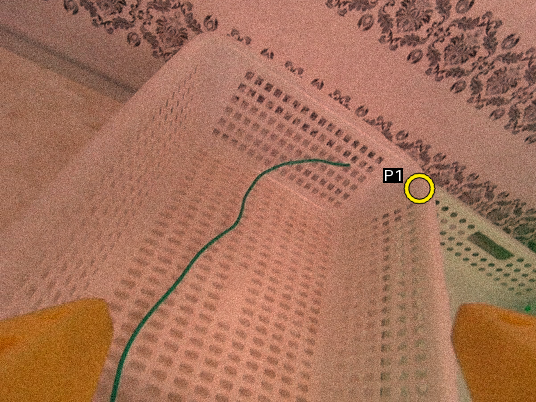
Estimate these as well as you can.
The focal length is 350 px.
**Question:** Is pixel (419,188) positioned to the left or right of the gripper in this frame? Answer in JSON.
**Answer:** {"estimate": "right"}

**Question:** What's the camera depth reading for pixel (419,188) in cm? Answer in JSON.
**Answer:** {"estimate_cm": 35.5}

